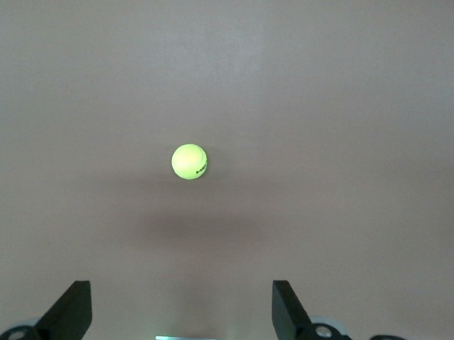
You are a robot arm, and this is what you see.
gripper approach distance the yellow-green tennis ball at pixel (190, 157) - 0.390 meters
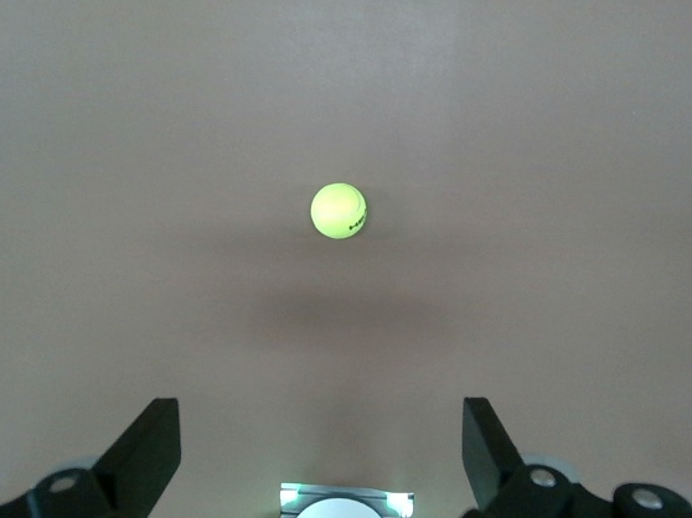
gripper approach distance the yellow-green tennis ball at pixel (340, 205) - 0.389 meters
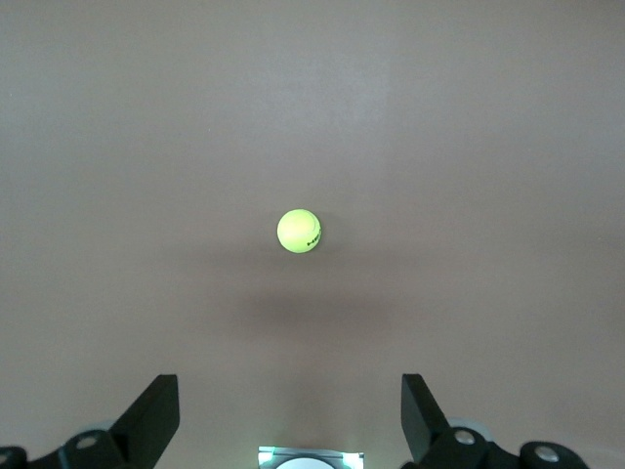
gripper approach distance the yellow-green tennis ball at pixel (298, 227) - 0.391 meters
